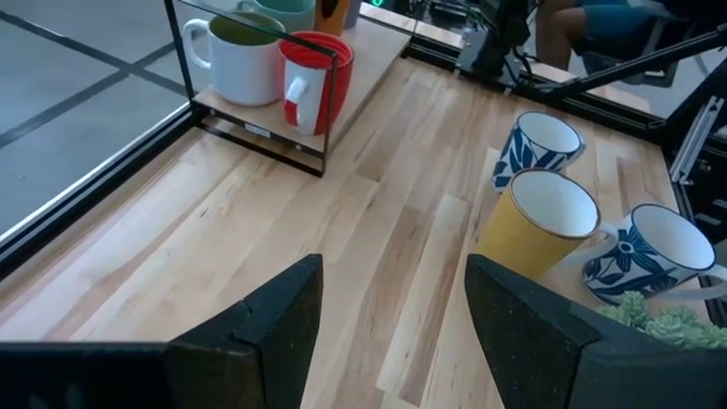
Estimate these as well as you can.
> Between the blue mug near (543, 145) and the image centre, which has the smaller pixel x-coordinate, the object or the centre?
the centre
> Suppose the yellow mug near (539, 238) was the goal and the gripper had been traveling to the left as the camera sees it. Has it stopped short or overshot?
overshot
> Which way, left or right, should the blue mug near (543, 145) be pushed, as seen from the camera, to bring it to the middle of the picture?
left
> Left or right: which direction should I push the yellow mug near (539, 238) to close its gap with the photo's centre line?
left
